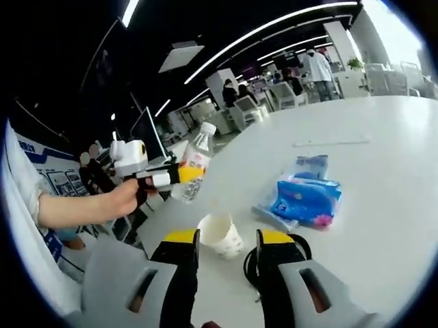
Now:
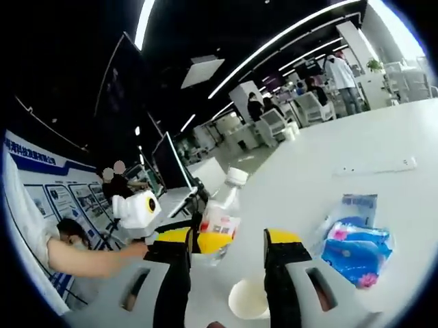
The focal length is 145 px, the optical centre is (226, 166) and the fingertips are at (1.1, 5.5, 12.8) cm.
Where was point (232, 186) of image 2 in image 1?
[204, 133]
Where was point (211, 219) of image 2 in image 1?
[188, 157]
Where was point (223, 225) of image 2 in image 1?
[197, 162]
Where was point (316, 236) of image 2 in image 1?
[271, 186]
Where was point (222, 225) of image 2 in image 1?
[196, 162]
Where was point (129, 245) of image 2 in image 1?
[120, 184]
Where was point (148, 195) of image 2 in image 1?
[140, 141]
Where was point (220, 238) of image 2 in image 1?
[194, 171]
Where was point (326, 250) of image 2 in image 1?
[279, 195]
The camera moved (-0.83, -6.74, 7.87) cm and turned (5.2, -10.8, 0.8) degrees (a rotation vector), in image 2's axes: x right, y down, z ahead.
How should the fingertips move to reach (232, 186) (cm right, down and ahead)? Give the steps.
In image 1: (204, 133)
Lens distortion: small
Without the rotation = (204, 133) rotated by (-5.2, 10.8, -0.8) degrees = (231, 147)
Shift in y = 147 - 186 = -39 px
Pixels from centre = 147 - 166 = -19 px
Depth = (focal length × move down - pixels from centre × move ahead) / shift = (145 × (-6.74) - (-19) × 7.87) / (-39) = (-977.3 - (-149.53)) / (-39) = -827.77 / (-39) = 21.2 cm
Right of the camera = (x - centre x) × depth / focal length = (232 - 226) × 21.2 / 145 = 0.9 cm
Down from the camera = (y - centre y) × depth / focal length = (186 - 166) × 21.2 / 145 = 2.9 cm
From the fingertips = (right, down, depth) - fingertips = (0.9, 2.9, 21.2) - (1.1, 5.5, 12.8) = (-0.2, -2.6, 8.4) cm
Would the fingertips close on that exact spot? no
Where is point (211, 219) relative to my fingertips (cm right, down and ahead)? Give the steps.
In image 1: (188, 157)
Lens distortion: too large to triangulate
Depth ≈ 19.9 cm
Right of the camera ≈ -2.1 cm
Down from the camera ≈ 7.7 cm
From the fingertips = (right, down, depth) - fingertips = (-2.1, 7.7, 19.9) - (1.1, 5.5, 12.8) = (-3.2, 2.2, 7.1) cm
Would the fingertips close on that exact spot? no
